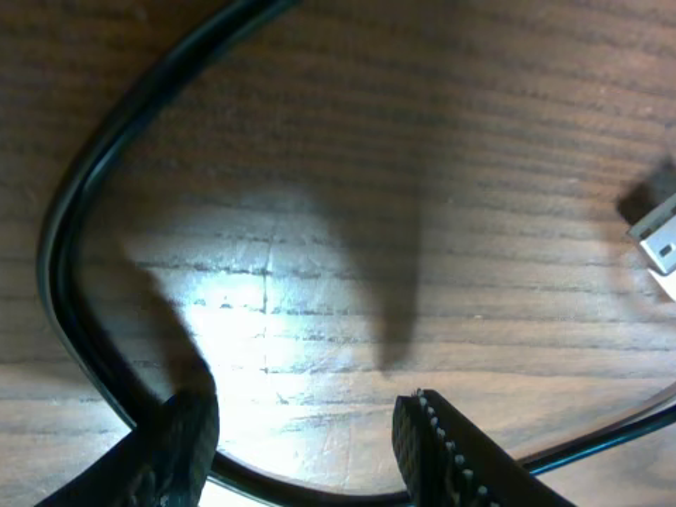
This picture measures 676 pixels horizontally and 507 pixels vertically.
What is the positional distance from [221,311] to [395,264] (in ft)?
0.111

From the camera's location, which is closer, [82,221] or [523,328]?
[82,221]

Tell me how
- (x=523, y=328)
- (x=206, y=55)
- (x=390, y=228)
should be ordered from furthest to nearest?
(x=523, y=328)
(x=390, y=228)
(x=206, y=55)

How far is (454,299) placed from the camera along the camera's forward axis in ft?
0.325

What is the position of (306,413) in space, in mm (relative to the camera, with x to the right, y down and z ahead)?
(-7, 37, 106)

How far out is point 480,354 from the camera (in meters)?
0.112

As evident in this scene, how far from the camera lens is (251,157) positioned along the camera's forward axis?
0.227 feet

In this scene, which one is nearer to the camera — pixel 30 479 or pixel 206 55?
pixel 206 55

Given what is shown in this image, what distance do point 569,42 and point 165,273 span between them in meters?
0.075

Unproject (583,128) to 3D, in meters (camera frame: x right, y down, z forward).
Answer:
(0.044, -0.022, 0.085)

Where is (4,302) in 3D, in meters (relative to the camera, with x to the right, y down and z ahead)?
(-0.054, 0.008, 0.070)

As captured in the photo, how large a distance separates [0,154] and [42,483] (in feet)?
0.245

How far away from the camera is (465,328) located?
105 millimetres

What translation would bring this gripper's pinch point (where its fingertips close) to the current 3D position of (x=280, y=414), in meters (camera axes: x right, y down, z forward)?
(-0.006, 0.003, 0.008)

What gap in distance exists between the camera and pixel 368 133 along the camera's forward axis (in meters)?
0.073

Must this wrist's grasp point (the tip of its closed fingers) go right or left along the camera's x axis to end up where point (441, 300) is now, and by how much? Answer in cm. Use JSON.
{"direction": "right", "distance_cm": 2.9}

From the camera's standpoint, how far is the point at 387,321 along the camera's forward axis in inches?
3.82

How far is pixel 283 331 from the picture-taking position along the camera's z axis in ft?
0.295

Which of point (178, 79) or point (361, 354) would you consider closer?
point (178, 79)

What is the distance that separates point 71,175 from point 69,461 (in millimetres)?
66

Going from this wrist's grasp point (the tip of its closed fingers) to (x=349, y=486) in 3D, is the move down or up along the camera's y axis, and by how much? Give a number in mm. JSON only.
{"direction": "down", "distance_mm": 31}

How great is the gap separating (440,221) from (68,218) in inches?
2.46

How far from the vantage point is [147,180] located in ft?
0.217

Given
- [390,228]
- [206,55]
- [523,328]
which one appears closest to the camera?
[206,55]

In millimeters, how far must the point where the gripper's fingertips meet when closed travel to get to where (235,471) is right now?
29

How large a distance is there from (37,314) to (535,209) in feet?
0.303

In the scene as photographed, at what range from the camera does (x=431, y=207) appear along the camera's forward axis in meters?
0.084
